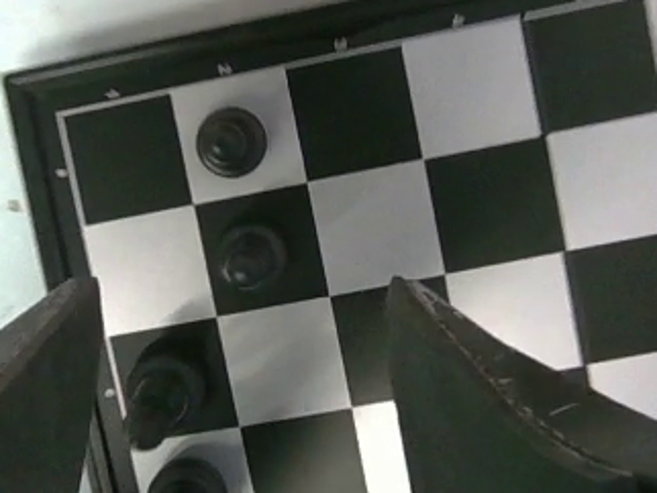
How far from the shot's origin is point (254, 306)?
9.67 inches

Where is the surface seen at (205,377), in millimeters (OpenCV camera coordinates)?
(-39, 41, 248)

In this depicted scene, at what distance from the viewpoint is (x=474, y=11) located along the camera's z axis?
237 mm

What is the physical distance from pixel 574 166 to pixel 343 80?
7.3 cm

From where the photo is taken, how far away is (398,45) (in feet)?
0.78

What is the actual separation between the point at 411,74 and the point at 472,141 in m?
0.03

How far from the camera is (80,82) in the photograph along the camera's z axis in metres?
0.24

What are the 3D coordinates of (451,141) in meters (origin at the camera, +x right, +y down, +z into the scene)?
(0.036, -0.031, 0.241)

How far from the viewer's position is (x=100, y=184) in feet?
0.79

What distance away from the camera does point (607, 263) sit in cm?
24.7

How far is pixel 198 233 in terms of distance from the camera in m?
0.24

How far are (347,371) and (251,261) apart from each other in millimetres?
45

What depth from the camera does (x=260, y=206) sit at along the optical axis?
0.794 feet

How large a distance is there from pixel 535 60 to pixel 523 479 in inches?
7.16

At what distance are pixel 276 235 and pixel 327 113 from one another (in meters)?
0.04

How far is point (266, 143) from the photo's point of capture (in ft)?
0.77

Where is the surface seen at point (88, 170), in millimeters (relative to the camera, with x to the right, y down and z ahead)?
(-74, -24, 239)

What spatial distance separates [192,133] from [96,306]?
0.353 feet
